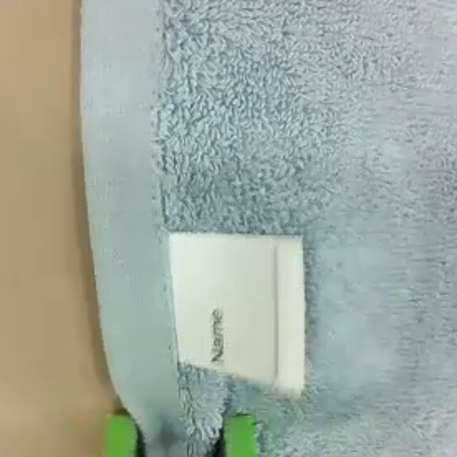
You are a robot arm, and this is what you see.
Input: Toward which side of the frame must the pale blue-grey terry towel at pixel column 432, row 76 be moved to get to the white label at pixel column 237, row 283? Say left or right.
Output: left
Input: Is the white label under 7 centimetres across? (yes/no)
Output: yes
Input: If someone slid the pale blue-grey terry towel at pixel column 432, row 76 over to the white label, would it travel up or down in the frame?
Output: down
